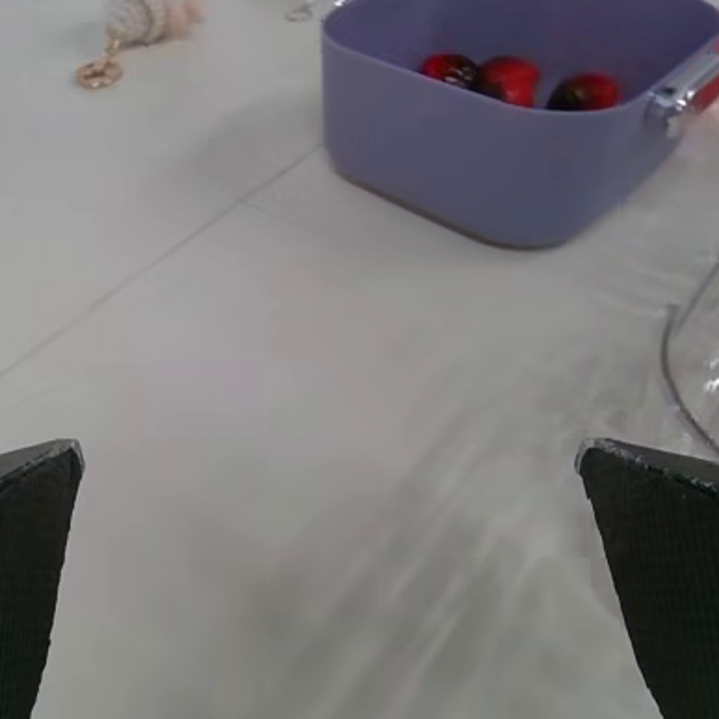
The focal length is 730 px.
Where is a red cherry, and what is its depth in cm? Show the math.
Pixel: (588, 91)
Edges: (554, 91), (619, 91)
Size in pixels = 619 - 554 = 65 px
Actual size: about 3.3 cm
Depth = focal length * actual size / size in pixels = 730 * 3.3 / 65 = 37.1 cm
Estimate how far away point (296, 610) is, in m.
0.199
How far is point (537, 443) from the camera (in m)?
0.234
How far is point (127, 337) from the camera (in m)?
0.277
